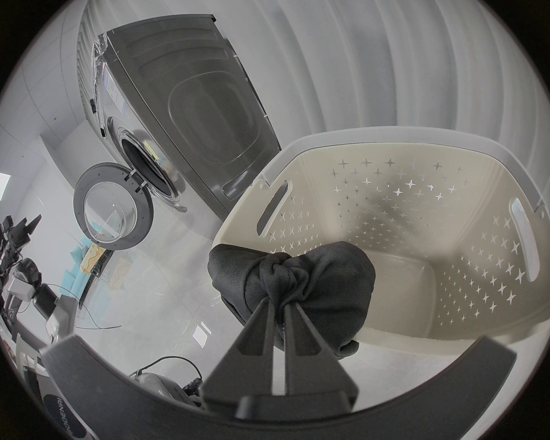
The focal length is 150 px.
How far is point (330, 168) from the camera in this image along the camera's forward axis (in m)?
0.266

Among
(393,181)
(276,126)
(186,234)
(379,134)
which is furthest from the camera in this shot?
(186,234)

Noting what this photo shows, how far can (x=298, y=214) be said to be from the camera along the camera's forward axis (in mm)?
290

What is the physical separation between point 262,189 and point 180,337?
2.268ft

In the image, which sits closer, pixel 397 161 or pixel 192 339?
pixel 397 161

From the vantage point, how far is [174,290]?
63.5 centimetres

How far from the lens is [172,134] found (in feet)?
0.860

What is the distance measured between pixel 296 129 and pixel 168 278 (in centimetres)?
101.6

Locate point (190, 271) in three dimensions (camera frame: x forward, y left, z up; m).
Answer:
(0.685, 0.444, -0.267)

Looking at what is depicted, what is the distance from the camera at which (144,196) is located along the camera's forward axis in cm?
57.3

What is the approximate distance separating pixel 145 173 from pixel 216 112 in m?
0.481

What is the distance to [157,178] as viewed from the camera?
22.51 inches

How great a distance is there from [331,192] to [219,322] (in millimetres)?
552

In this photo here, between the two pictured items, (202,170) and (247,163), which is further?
(247,163)

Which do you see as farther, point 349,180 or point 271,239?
point 349,180

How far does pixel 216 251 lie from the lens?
0.128 meters

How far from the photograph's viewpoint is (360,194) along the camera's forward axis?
0.910 feet

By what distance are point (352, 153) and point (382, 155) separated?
50 millimetres

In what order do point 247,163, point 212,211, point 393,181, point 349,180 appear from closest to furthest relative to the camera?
point 393,181 → point 349,180 → point 212,211 → point 247,163

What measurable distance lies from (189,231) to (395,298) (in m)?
1.144

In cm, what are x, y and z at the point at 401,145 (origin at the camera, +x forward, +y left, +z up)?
(16.7, -19.1, 11.2)

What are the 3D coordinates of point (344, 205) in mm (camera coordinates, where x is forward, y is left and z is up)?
(323, -159, 33)

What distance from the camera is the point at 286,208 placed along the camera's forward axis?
0.840ft
